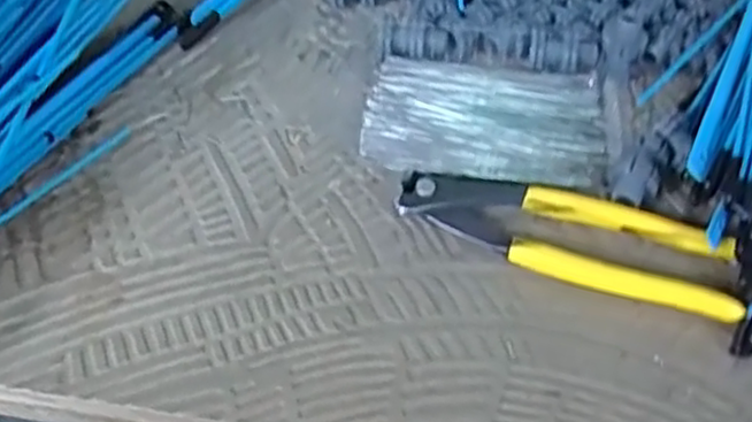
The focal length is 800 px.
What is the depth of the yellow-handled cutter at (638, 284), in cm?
37.9
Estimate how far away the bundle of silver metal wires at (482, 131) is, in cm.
42.7
